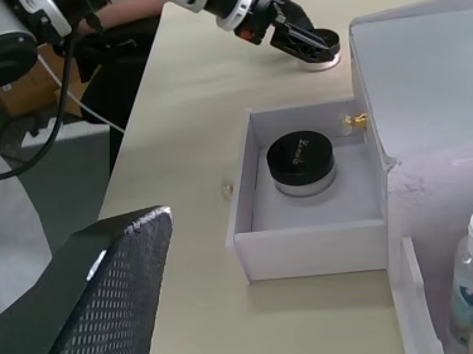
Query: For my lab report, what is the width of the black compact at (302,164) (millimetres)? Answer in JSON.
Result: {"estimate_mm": 49}
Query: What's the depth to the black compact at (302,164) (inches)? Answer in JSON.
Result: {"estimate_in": 15.0}
